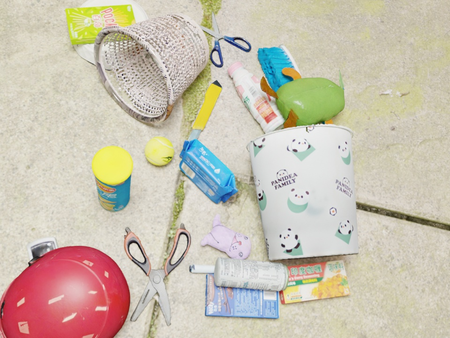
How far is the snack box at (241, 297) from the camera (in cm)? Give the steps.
Endpoints: (205, 295), (278, 298)
Actual size ≈ 15.4 cm
Size in pixels = √((278 - 205)² + (298 - 295)²) = 73 px
Focal length ≈ 430 px
Distance from the camera = focal length × actual size / size in pixels = 430 × 15.4 / 73 = 90.7 cm
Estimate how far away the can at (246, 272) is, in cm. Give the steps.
Endpoints: (214, 271), (288, 277)
Actual size ≈ 15.4 cm
Size in pixels = √((288 - 214)² + (277 - 271)²) = 74 px
Distance from the camera = focal length × actual size / size in pixels = 430 × 15.4 / 74 = 89.5 cm
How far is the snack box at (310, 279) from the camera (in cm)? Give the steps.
Endpoints: (279, 292), (348, 283)
Actual size ≈ 15.2 cm
Size in pixels = √((348 - 279)² + (292 - 283)²) = 70 px
Distance from the camera = focal length × actual size / size in pixels = 430 × 15.2 / 70 = 93.4 cm
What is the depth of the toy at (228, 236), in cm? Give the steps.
Endpoints: (210, 230), (250, 253)
Actual size ≈ 9.9 cm
Size in pixels = √((250 - 210)² + (253 - 230)²) = 46 px
Distance from the camera = focal length × actual size / size in pixels = 430 × 9.9 / 46 = 92.5 cm
